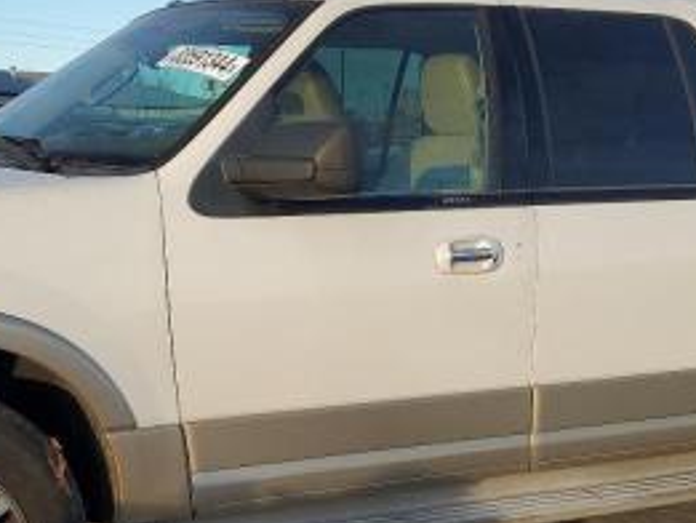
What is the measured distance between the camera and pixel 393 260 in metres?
3.83

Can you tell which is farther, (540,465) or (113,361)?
(540,465)

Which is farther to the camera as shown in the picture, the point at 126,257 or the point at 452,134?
the point at 452,134

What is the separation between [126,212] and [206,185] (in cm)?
24

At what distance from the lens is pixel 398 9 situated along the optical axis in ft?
13.8

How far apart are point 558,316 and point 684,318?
53 cm

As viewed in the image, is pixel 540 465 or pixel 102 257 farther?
pixel 540 465

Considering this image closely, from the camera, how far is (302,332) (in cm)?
370

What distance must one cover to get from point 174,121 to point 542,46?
50.3 inches

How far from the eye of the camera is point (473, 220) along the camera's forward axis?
13.1 ft

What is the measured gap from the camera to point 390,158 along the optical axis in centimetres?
398

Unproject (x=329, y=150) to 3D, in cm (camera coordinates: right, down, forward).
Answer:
(-5, -29, 357)

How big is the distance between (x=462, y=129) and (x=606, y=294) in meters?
0.68

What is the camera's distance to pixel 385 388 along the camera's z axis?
12.6 ft

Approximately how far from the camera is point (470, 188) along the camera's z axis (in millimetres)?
4070

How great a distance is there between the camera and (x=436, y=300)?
3.91m

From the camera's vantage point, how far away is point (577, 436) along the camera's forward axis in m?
4.29

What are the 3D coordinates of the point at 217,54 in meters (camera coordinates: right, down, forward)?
(-0.38, -0.60, 4.00)

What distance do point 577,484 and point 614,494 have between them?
0.12 m

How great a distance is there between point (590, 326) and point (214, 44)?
144 centimetres

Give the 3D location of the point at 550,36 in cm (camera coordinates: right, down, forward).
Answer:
(64, -71, 442)
